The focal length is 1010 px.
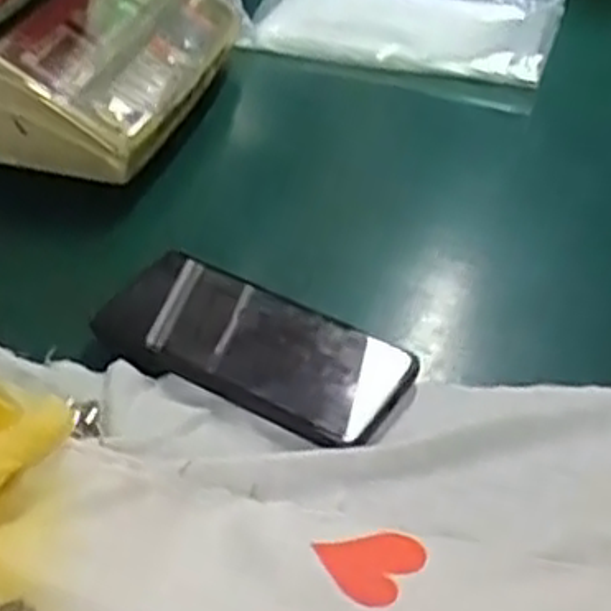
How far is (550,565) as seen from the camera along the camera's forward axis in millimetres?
424

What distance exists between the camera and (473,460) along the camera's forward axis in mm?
472

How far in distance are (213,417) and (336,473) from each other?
2.79 inches

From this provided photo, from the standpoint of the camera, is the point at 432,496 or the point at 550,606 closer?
the point at 550,606

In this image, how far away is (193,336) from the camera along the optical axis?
1.695ft

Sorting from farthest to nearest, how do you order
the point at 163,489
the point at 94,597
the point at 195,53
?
the point at 195,53 > the point at 163,489 > the point at 94,597

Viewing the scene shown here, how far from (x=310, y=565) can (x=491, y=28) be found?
2.001ft

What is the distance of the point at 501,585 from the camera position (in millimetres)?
416

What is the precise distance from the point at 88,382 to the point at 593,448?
25.3cm

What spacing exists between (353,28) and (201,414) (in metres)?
0.448

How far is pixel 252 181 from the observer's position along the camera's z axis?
2.939ft

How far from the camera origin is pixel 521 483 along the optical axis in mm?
461

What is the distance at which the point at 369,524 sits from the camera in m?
0.441

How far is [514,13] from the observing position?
900 mm

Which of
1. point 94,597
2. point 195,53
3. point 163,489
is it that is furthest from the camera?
point 195,53

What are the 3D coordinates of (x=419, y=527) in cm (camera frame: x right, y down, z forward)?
(5.0, 9.8, 44.0)

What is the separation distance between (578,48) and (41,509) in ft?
2.255

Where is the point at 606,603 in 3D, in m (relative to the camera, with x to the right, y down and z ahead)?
(0.124, 0.123, 0.414)

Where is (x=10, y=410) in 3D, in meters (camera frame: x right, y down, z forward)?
(-0.136, 0.049, 0.456)

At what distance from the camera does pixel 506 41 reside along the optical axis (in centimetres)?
91.0
